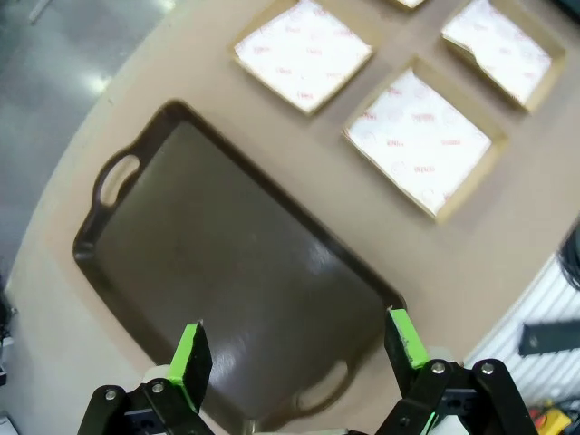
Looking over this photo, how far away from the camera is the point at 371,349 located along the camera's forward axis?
336 mm

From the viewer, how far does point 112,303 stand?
409 mm

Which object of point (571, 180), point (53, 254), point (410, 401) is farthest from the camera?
point (53, 254)

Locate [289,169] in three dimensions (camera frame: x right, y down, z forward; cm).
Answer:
(0.0, -6.1, 37.5)

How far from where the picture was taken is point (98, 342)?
131.9 cm

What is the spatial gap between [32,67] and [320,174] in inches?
76.15

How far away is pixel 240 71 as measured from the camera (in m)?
0.388

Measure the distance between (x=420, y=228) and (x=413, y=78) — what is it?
179mm

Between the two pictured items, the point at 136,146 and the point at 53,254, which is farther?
the point at 53,254

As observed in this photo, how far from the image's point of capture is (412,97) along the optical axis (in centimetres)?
34.6

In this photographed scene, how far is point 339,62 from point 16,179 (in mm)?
1855

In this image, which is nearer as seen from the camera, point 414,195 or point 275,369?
point 414,195

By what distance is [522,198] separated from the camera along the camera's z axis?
321 millimetres

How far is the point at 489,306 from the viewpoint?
0.330 metres

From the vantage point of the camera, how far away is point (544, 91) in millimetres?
303

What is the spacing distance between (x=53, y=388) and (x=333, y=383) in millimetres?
2001

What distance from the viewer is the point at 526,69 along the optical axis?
30.8 centimetres

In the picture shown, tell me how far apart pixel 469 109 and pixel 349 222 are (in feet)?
0.658

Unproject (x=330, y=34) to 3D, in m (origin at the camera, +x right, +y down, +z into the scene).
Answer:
(0.051, -0.235, 0.364)

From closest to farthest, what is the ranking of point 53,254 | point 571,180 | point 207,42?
point 571,180, point 207,42, point 53,254

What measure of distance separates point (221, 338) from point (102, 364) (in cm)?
135.3

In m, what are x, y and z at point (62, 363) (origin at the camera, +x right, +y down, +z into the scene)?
(-1.267, 0.790, 1.393)

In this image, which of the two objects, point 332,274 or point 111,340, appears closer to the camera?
point 332,274
